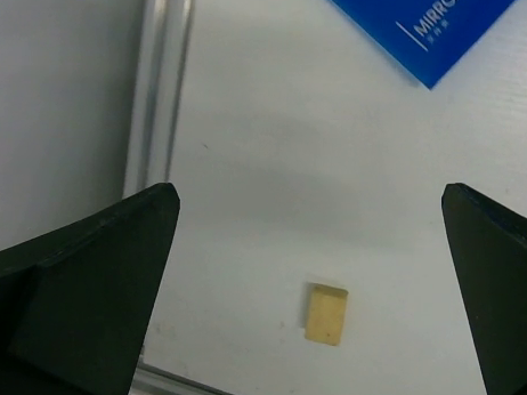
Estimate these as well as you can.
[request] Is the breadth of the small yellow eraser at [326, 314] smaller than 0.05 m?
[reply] yes
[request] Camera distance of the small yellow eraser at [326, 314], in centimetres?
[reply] Estimated at 26.9 cm.
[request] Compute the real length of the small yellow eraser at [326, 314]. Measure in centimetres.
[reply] I'd say 3.4 cm.
